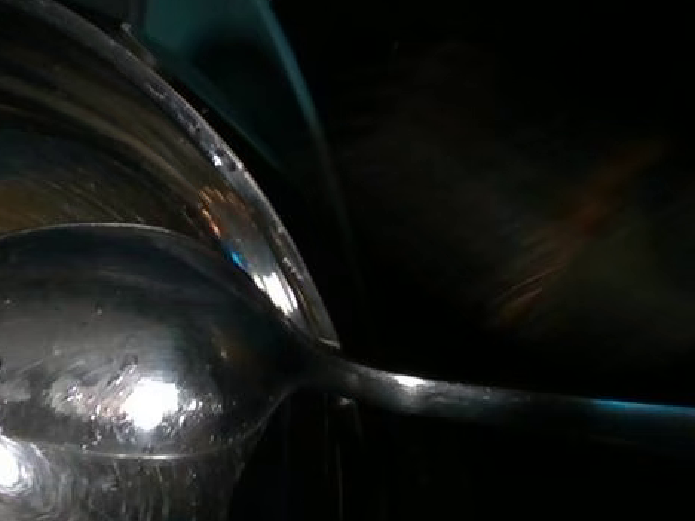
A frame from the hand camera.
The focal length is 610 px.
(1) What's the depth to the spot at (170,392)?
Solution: about 120 mm
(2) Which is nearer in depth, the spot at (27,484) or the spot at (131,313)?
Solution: the spot at (131,313)
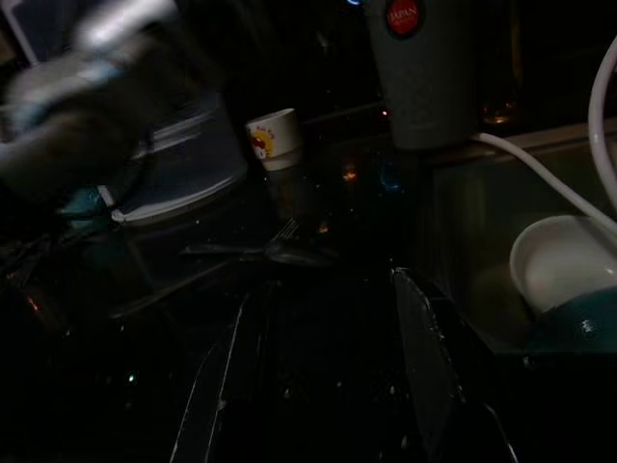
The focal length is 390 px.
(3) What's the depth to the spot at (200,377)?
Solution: about 72 mm
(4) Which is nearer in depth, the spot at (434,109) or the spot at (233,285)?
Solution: the spot at (233,285)
